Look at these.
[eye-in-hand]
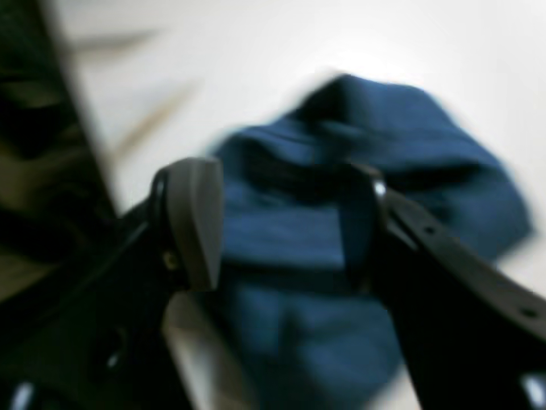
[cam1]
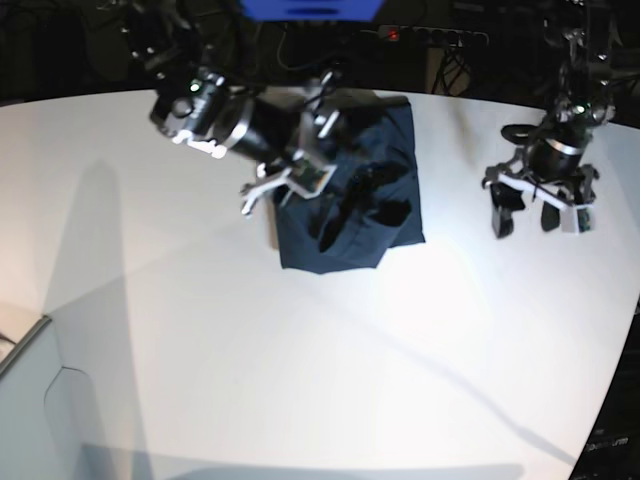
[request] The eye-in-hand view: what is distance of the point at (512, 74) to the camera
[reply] 27.1cm
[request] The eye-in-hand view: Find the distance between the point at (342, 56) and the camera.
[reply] 28.1cm
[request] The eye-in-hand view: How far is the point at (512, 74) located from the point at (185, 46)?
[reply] 29.4cm
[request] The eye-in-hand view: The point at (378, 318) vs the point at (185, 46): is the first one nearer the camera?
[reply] Yes
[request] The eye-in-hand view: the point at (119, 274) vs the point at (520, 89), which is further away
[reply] The point at (520, 89)
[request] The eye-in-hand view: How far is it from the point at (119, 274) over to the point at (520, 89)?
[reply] 33.8cm
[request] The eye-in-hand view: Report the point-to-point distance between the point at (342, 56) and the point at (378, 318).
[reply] 22.3cm
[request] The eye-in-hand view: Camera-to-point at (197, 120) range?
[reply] 26.1cm
